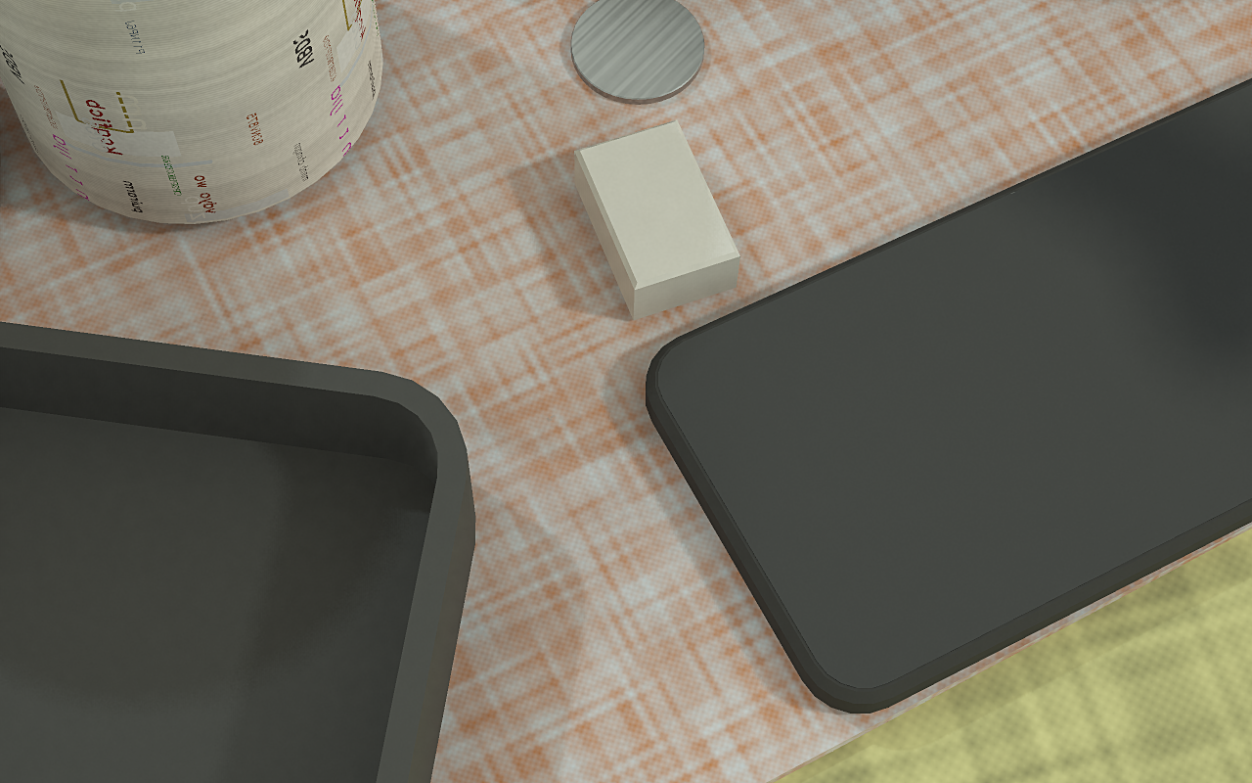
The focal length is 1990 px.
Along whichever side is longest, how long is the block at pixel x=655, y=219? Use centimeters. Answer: 3.2
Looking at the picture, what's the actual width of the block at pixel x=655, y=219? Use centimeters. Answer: 2.1
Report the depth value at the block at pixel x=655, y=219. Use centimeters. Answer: 34.4
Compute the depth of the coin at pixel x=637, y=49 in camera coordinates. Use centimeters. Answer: 37.3
